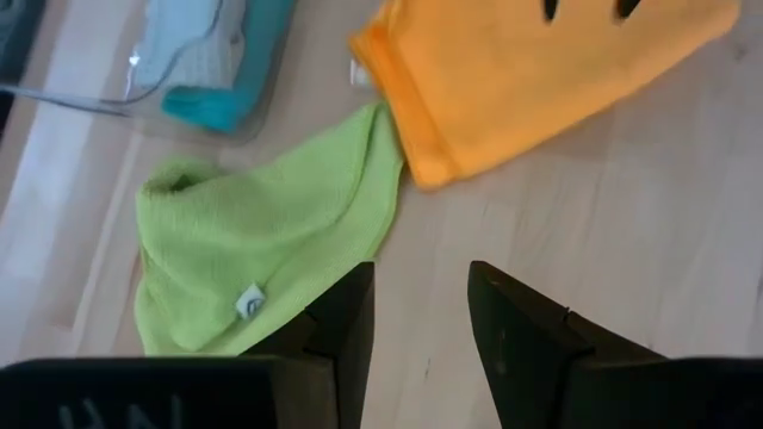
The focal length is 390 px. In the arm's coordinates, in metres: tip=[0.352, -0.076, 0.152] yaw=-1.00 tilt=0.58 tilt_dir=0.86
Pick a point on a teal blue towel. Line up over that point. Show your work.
Teal blue towel: at (216, 109)
Spot straight below the gripper: (443, 292)
Offset right in the picture ~ -0.161 m
Offset up in the picture ~ 0.134 m
Picture right, in the arm's axes = (cos(yaw), sin(yaw)) = (cos(-1.00), sin(-1.00)) = (0.540, -0.841)
Picture up, in the arm's axes = (-sin(yaw), cos(yaw)) = (0.841, 0.540)
Move = offset right * picture right + offset up * picture up = -0.161 * (0.540, -0.841) + 0.134 * (0.841, 0.540) = (0.026, 0.208) m
Target = tip + move = (0.352, -0.076) + (0.026, 0.208) = (0.378, 0.132) m
Length of the move = sqrt(0.026**2 + 0.208**2) = 0.210 m
Lined up before moving (within 0.02 m)? 0.210 >= 0.02, so no
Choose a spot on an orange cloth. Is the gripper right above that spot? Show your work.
Orange cloth: at (491, 73)
Spot straight below the gripper: (443, 292)
Offset right in the picture ~ 0.038 m
Offset up in the picture ~ 0.141 m
Picture right, in the arm's axes = (cos(yaw), sin(yaw)) = (cos(-1.00), sin(-1.00)) = (0.540, -0.841)
Picture up, in the arm's axes = (-sin(yaw), cos(yaw)) = (0.841, 0.540)
Move = offset right * picture right + offset up * picture up = 0.038 * (0.540, -0.841) + 0.141 * (0.841, 0.540) = (0.139, 0.044) m
Target = tip + move = (0.352, -0.076) + (0.139, 0.044) = (0.491, -0.032) m
Length of the move = sqrt(0.139**2 + 0.044**2) = 0.146 m
Lined up (within 0.02 m)? 0.146 >= 0.02, so no
